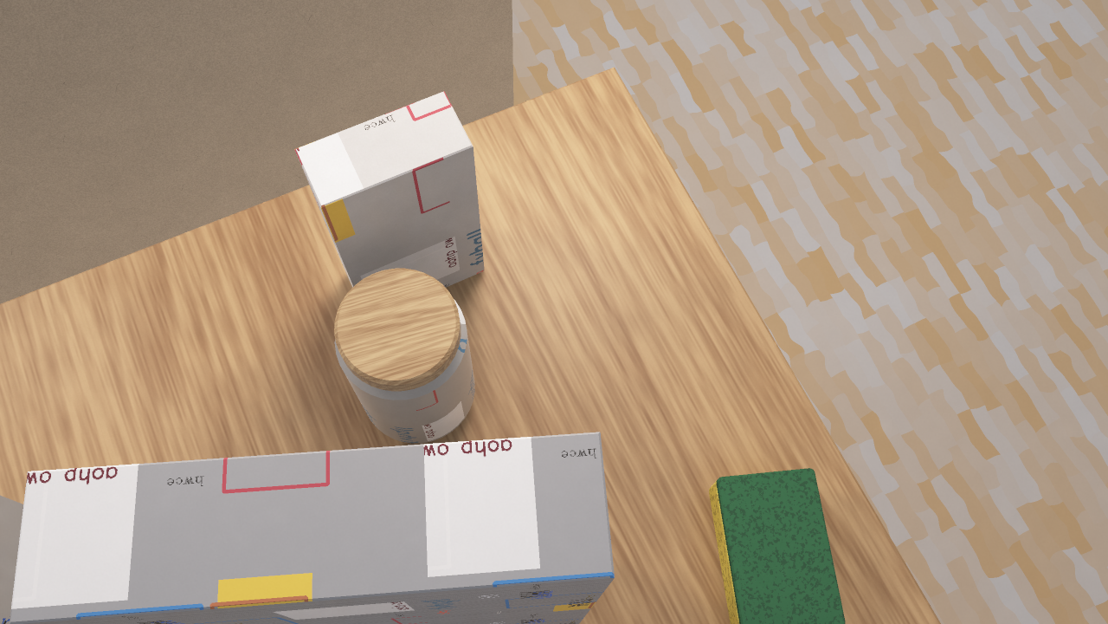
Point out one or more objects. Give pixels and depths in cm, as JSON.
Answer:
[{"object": "jar", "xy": [406, 354], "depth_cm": 51.9}]

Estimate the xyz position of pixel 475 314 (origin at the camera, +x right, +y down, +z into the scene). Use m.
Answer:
(-0.053, 0.001, 0.661)

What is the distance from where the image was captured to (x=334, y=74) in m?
0.944

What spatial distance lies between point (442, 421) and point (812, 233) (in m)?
0.914

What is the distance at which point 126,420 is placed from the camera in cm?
62.6

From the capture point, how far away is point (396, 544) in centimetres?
34.0

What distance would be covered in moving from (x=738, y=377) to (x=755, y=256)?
29.14 inches

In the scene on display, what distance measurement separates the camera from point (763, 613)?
1.846 feet

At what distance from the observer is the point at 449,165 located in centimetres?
52.6

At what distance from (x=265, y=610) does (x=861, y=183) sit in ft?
4.037

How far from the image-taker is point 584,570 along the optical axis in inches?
13.32

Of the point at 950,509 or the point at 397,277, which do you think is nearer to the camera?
the point at 397,277

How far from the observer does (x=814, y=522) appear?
58.3 cm

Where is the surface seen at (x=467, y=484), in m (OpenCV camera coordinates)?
(-0.031, 0.061, 0.348)

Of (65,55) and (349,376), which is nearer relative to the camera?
(349,376)

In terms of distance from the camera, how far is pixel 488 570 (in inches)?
13.28

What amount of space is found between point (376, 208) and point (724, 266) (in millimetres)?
263

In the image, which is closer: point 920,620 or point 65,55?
point 920,620
